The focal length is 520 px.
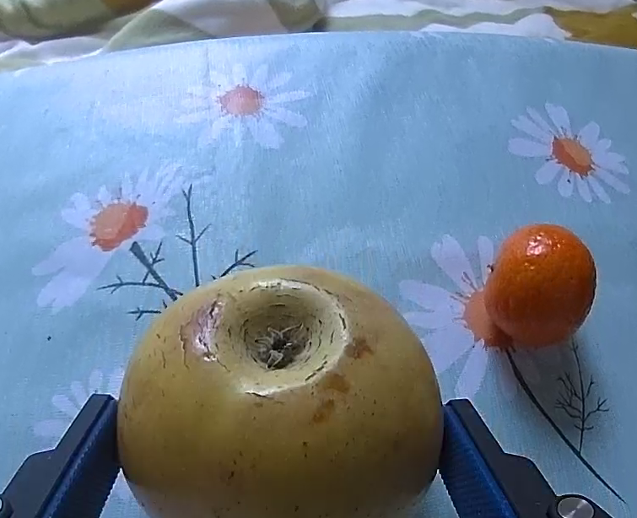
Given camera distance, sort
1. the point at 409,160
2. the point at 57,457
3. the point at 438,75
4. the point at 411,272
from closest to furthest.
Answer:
the point at 57,457 → the point at 411,272 → the point at 409,160 → the point at 438,75

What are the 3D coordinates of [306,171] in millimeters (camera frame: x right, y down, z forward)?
(-4, -32, 192)

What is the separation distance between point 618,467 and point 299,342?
4.86 inches

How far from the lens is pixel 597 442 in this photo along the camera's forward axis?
0.473ft

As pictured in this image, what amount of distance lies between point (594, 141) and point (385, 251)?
0.13m

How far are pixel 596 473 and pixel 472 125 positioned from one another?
148 millimetres

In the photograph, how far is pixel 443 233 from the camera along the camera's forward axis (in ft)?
0.60

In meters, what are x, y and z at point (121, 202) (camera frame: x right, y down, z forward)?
(-0.071, -0.021, 0.179)

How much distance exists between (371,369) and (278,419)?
19mm

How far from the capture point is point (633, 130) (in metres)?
0.23

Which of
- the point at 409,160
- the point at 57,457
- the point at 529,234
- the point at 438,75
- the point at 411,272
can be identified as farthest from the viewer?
the point at 438,75

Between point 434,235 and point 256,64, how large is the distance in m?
0.11

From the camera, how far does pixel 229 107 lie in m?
0.21

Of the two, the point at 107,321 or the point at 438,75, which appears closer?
the point at 107,321

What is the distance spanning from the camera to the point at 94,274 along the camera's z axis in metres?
0.16

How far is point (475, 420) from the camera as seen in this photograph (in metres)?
0.10

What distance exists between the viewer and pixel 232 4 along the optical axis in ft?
1.43

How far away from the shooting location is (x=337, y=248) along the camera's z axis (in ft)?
0.57

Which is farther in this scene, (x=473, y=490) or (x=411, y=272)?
(x=411, y=272)

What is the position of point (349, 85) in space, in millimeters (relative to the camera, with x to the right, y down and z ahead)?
(14, -76, 221)

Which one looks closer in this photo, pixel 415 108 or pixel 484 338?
pixel 484 338

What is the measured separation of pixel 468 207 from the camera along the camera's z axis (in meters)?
0.19

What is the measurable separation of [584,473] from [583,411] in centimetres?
2.1
